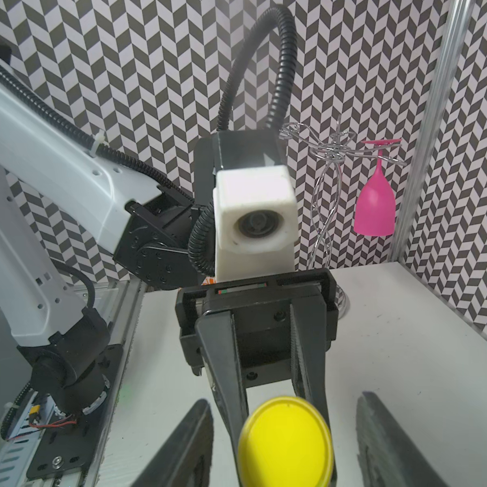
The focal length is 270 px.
Say how far the tool tip is from the smooth yellow plastic lid at (284,447). ~1.1 centimetres
